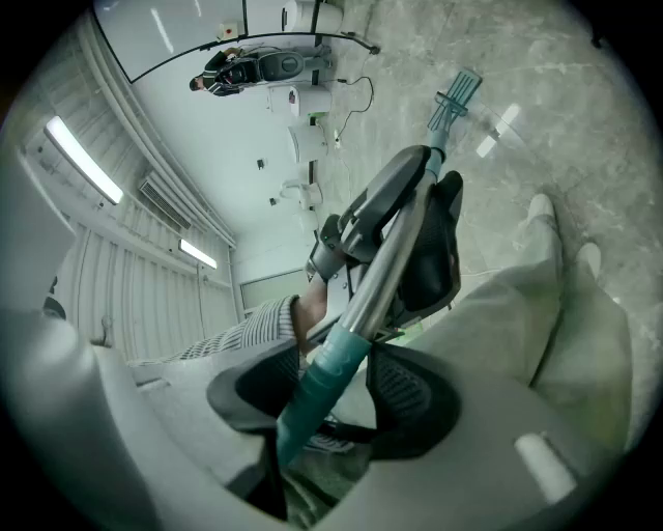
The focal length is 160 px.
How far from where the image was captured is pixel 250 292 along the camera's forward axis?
13.060ft

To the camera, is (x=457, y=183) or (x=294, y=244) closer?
(x=457, y=183)

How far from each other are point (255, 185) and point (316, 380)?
366.6cm

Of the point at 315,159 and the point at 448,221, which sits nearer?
the point at 448,221

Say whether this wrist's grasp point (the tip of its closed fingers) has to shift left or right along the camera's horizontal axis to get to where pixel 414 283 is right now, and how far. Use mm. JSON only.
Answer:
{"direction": "right", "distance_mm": 70}

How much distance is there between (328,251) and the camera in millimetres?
140

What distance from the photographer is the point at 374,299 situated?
85 mm

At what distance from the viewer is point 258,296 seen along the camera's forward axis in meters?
4.00

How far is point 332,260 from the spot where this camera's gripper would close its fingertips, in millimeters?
65

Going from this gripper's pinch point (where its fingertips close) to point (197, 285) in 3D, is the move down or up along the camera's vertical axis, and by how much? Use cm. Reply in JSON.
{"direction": "down", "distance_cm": 35.4}

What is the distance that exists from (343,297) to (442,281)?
0.252 feet

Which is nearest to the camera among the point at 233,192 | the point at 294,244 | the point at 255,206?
the point at 233,192

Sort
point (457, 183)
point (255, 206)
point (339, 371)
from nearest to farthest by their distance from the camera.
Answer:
point (339, 371)
point (457, 183)
point (255, 206)

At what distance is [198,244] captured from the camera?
274.7 cm

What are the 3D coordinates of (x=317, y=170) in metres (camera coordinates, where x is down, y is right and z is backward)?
(-1.826, -0.297, -2.779)

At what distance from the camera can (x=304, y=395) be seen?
0.234ft

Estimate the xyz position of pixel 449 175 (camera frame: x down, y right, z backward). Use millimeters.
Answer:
(-73, 96, -102)

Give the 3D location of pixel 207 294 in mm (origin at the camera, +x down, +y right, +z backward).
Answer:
(610, -2567, -2690)

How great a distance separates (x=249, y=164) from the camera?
2.40 metres

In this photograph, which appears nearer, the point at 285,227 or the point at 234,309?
the point at 234,309

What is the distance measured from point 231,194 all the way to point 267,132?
5.183 feet

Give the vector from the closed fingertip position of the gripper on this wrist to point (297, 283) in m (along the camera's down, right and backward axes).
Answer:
(0.484, -0.961, -4.152)

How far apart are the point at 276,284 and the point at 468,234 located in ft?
13.95

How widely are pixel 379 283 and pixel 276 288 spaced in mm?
4399

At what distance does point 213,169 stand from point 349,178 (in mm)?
2537

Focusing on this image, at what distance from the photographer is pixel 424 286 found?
0.11m

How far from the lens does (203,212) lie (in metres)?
2.60
